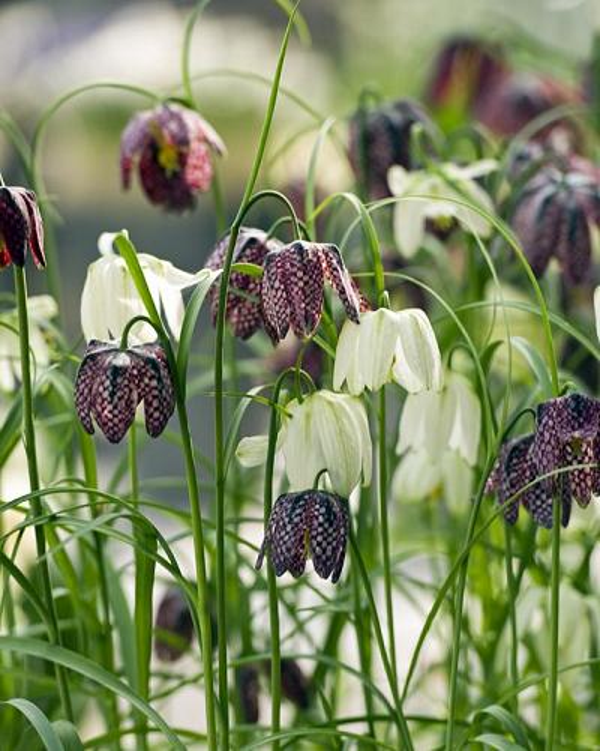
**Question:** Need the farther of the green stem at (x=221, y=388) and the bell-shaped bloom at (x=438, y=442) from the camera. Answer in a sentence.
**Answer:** The bell-shaped bloom sits farther back.

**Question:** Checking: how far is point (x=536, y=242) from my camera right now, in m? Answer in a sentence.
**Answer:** It's about 0.974 m away.

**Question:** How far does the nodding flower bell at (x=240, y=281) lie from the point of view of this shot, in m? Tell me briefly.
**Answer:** Close to 0.824 m.

